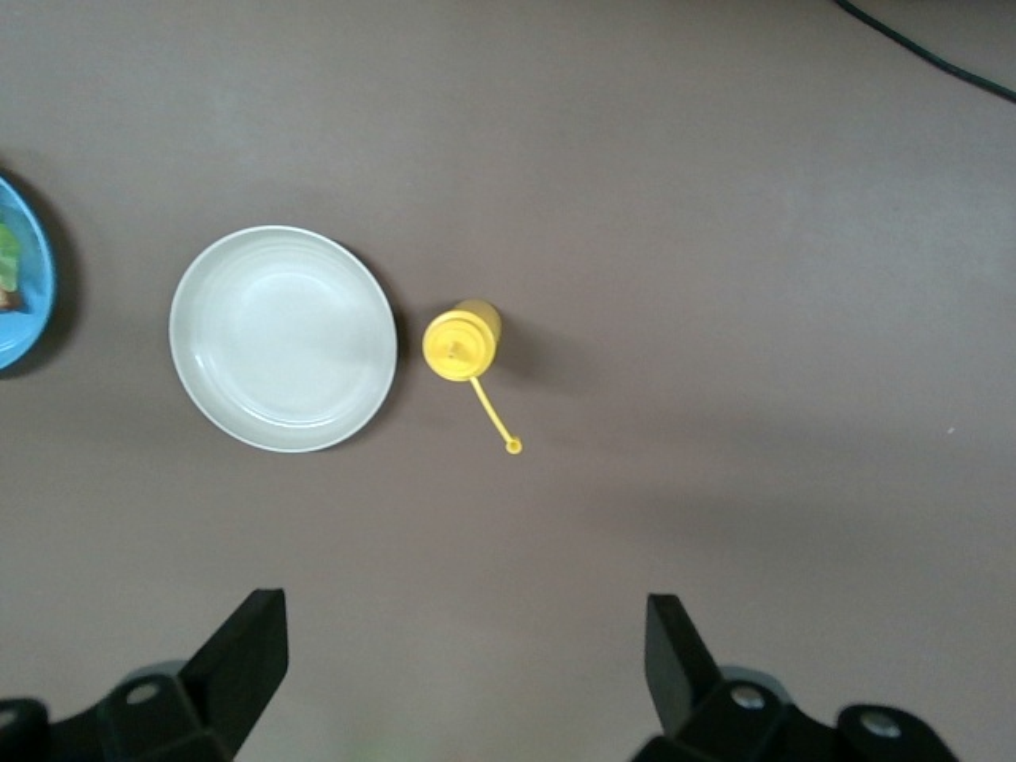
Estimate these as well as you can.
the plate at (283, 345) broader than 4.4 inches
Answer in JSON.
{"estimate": true}

